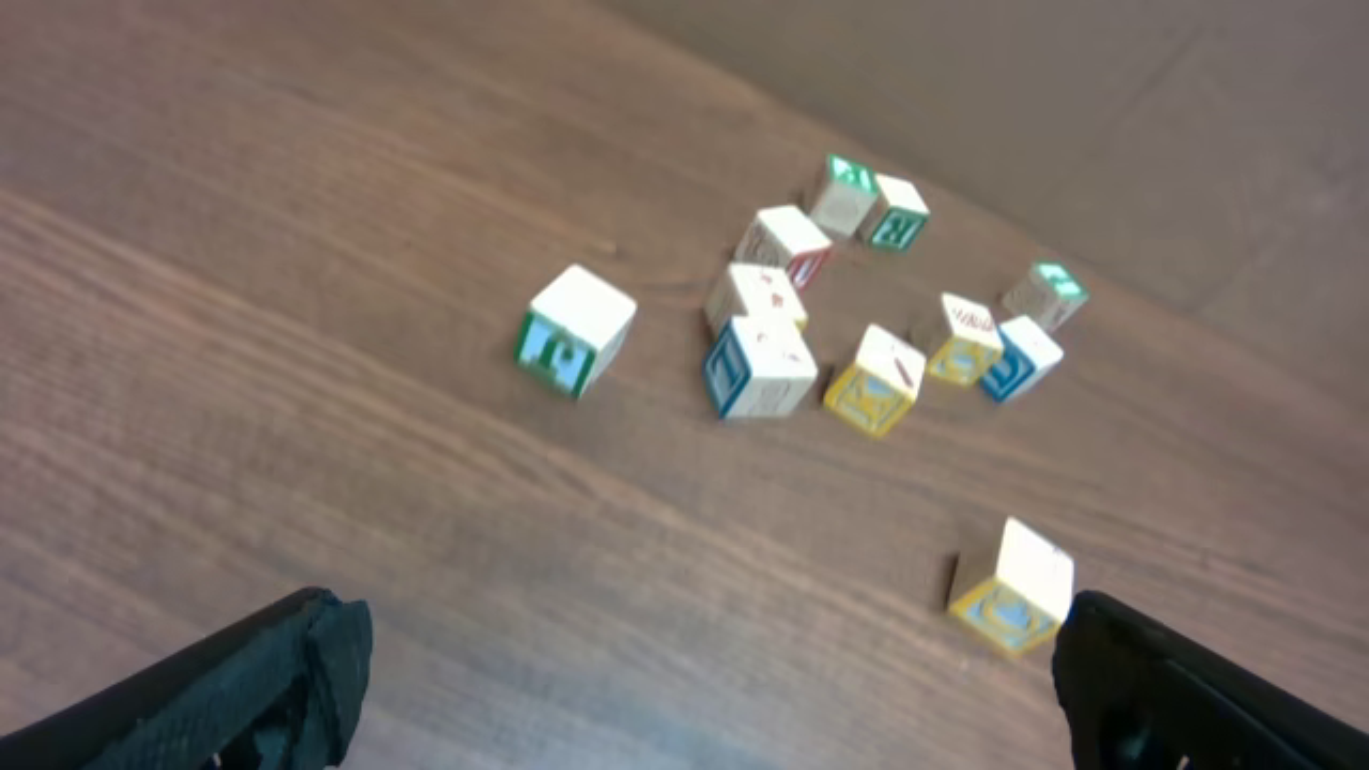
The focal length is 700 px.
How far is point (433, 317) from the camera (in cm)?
25.7
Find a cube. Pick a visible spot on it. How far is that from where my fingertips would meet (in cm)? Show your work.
Where the fingertips would meet: pixel (681, 634), depth: about 9.5 cm
Cube: pixel (578, 319), depth: about 24.1 cm
Ahead = object depth - fingertip depth = 24.1 - 9.5 = 14.6 cm
Right of the fingertips: about -3.7 cm
Down from the fingertips: about -5.7 cm
Total distance = sqrt(ahead^2 + right^2 + down^2) = sqrt(14.6^2 + (-3.7)^2 + (-5.7)^2) = 16.1 cm
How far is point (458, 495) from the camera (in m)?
0.215
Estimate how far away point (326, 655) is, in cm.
8.6
